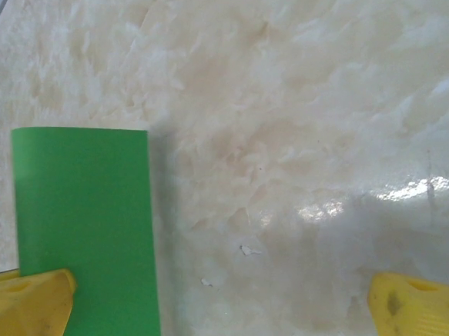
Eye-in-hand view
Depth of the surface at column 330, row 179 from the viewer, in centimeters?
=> The camera is 18.1 centimeters from the surface at column 330, row 179.
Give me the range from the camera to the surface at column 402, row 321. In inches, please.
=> It's roughly 3.1 inches from the lens.
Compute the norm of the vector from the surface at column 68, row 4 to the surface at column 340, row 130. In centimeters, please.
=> Roughly 38.5 centimeters in a straight line.
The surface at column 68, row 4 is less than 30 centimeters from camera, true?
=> no
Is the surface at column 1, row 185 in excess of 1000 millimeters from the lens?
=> no
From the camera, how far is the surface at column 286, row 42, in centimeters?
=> The depth is 19.8 centimeters.
